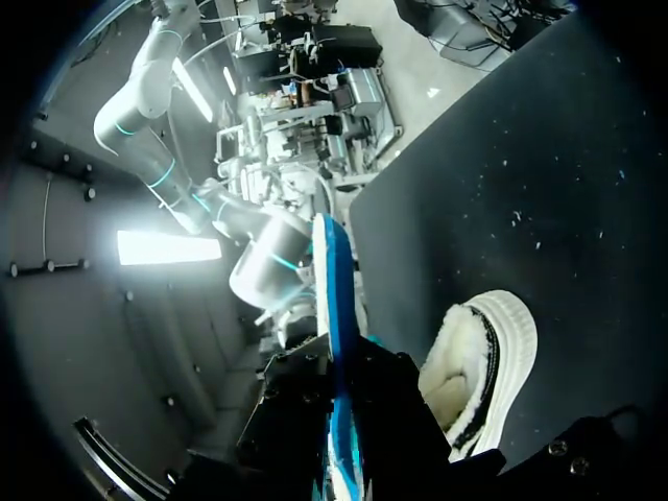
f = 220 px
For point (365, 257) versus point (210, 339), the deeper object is point (210, 339).
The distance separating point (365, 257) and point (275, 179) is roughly 1.85 m.
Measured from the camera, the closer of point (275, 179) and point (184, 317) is point (275, 179).
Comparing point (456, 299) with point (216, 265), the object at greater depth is point (216, 265).
